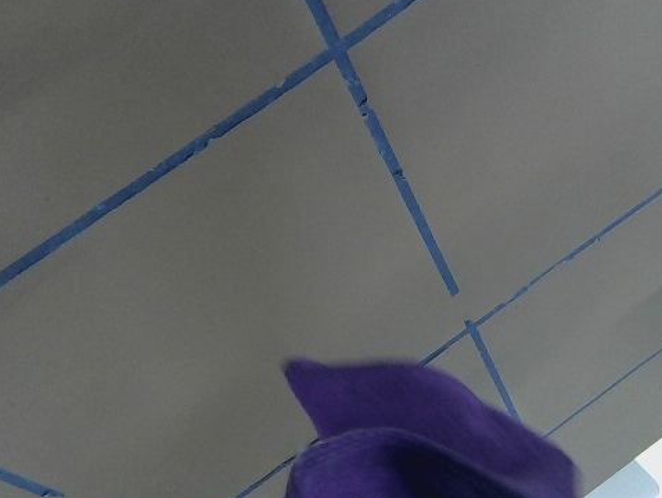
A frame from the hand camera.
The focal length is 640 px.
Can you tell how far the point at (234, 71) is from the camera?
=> 40.2 cm or so.
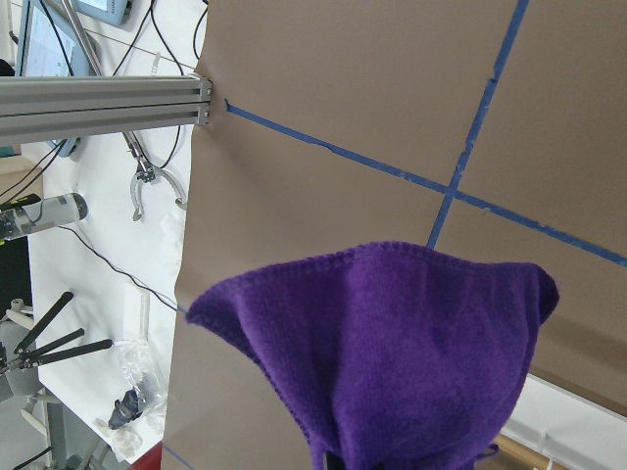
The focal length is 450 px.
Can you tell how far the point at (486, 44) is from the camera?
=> 46.3 cm or so.
